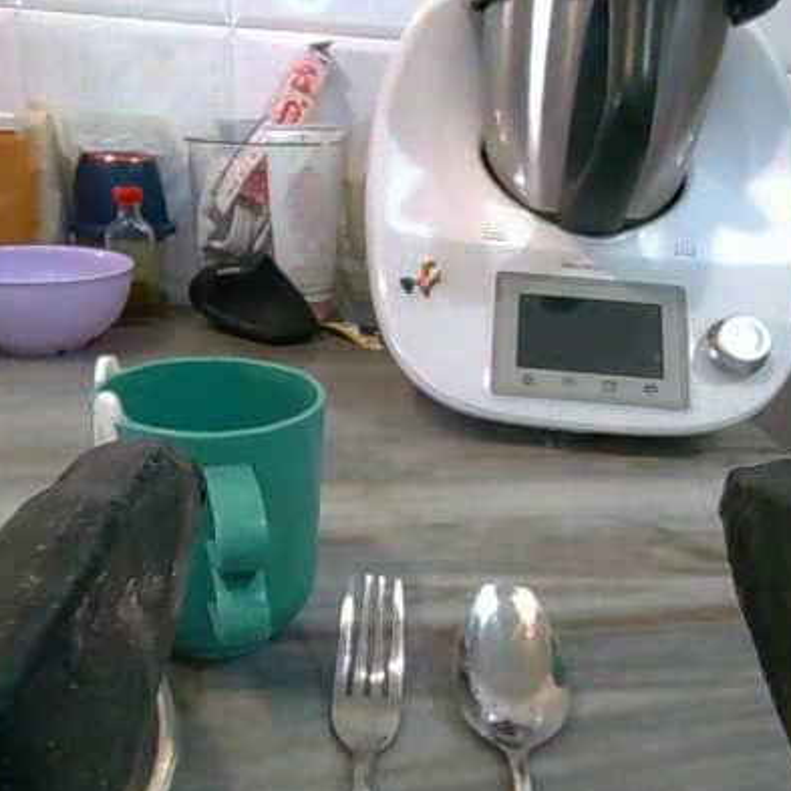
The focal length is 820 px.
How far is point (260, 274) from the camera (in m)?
0.652
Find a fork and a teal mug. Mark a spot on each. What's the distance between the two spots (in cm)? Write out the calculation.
Fork: pixel (371, 626), depth ≈ 30.6 cm
Teal mug: pixel (242, 441), depth ≈ 24.8 cm
Offset in the image plane ≈ 7.9 cm
Depth offset = 30.6 − 24.8 = 5.8 cm
Total distance = √(offset in the image plane² + depth offset²) = √(7.9² + 5.8²) = 9.8 cm
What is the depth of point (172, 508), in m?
0.090
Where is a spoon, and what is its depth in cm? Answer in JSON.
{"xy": [514, 693], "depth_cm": 26.7}
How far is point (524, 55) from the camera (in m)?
0.528
